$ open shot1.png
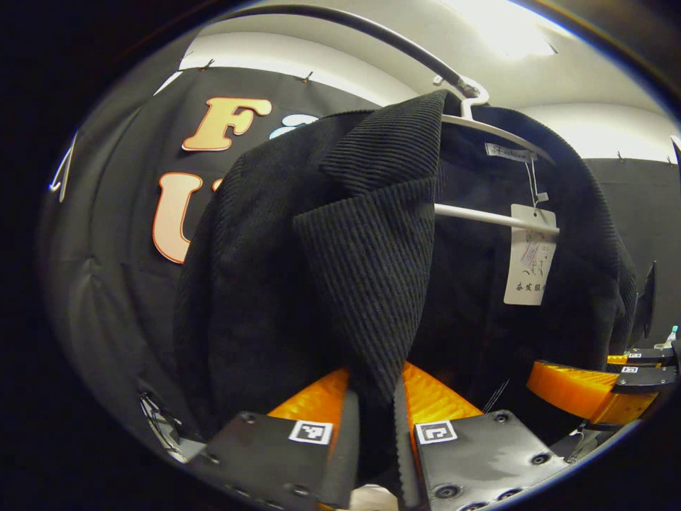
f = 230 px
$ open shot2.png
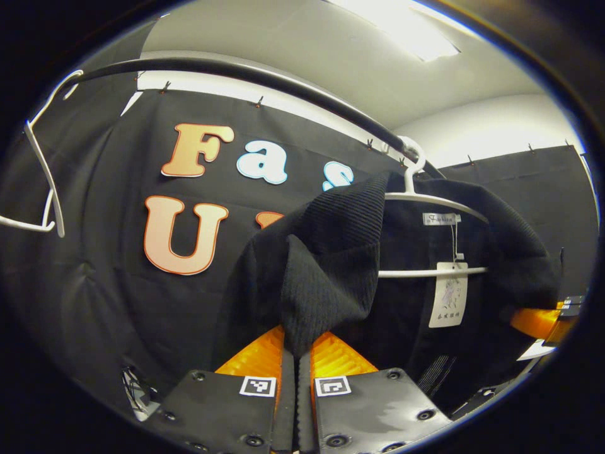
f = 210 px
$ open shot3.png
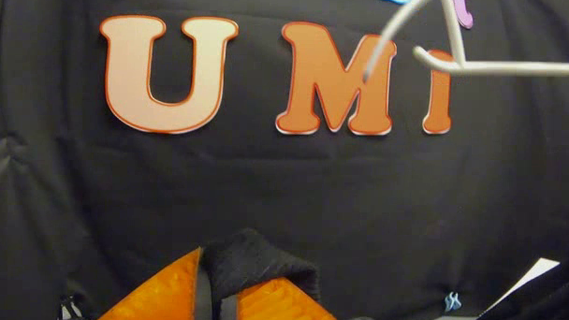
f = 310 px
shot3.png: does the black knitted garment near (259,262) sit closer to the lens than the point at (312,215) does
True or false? true
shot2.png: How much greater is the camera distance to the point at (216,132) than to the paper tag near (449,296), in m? approx. 0.601 m
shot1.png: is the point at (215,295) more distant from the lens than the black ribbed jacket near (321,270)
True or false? true
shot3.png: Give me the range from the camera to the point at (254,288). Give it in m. approx. 0.107 m
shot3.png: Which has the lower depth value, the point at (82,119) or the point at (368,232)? the point at (82,119)
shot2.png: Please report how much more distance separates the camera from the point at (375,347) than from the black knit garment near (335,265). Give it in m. approx. 0.033 m
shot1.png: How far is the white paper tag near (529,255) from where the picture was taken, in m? approx. 0.130 m
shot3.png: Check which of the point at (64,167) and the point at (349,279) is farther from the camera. the point at (349,279)
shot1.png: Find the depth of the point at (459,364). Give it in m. approx. 0.146 m
